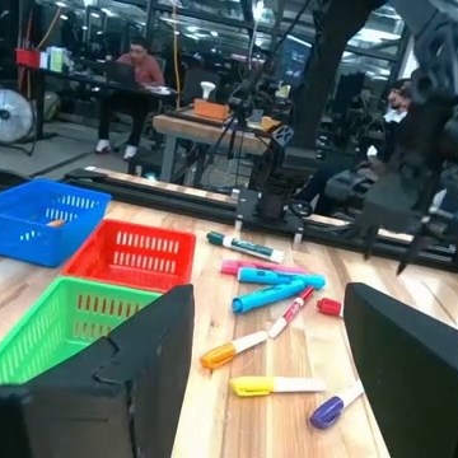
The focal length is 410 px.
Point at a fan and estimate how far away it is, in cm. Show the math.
Location: (1, 113)
Opposite edges: (0, 145), (8, 89)
Size in pixels = sqrt((8 - 0)^2 + (145 - 89)^2) = 57 px
Real size ≈ 48.0 cm
Depth = focal length * real size / size in pixels = 410 * 48.0 / 57 = 345.3 cm
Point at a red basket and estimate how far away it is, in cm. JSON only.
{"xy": [132, 255], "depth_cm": 51.0}
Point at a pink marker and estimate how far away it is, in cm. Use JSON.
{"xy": [293, 311], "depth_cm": 48.4}
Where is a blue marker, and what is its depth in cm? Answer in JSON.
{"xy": [260, 298], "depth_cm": 48.2}
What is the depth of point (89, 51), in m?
3.80
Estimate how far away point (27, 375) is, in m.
0.30
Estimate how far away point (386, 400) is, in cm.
8.4
